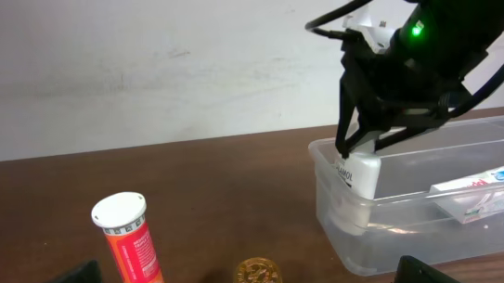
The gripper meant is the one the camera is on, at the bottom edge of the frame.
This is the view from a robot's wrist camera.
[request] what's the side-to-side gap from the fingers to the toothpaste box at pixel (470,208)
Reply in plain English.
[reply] Approximately 189 mm to the right.
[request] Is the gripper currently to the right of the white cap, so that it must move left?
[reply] Yes
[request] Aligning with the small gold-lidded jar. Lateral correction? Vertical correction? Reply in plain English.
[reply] 6 mm to the right and 115 mm down, roughly.
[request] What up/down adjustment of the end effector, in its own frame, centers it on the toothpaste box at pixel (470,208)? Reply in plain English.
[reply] The up/down offset of the toothpaste box at pixel (470,208) from the tool axis, in gripper coordinates, is 72 mm down.
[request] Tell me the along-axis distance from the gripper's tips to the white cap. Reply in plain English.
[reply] About 94 mm.
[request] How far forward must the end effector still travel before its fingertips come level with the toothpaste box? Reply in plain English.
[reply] 146 mm more.
